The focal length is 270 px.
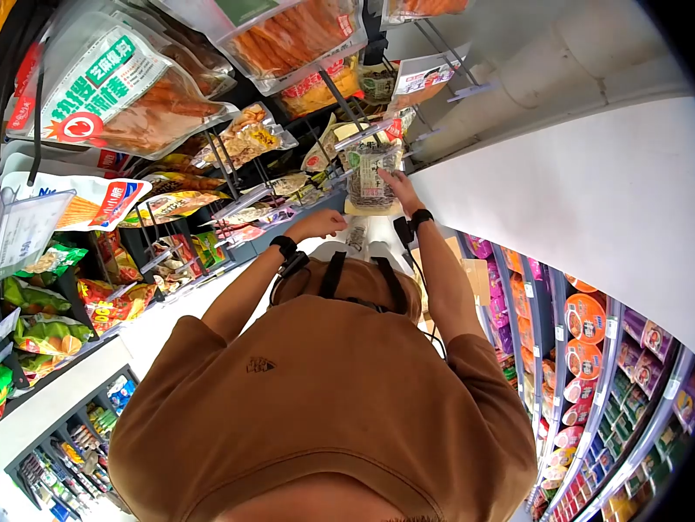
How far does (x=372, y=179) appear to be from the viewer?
66.1 centimetres

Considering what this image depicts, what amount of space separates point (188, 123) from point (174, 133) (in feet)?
0.075

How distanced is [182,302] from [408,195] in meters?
1.462

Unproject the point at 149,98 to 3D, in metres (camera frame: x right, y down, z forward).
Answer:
(-0.179, -0.154, 0.164)

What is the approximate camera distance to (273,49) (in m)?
0.198

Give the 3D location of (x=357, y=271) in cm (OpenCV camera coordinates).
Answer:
(2.2, 2.2, 57.3)

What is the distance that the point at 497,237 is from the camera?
65.0 centimetres

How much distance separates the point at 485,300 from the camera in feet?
3.740

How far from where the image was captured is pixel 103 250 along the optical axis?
0.483 meters

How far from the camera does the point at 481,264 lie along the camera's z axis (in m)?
1.103

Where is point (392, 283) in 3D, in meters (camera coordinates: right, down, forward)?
(0.102, 0.049, 0.593)

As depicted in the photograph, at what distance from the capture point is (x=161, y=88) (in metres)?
0.165

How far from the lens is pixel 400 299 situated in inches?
21.80

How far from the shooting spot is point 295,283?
0.537 metres

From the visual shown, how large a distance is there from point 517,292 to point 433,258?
808 mm

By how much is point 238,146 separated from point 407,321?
41.7 centimetres
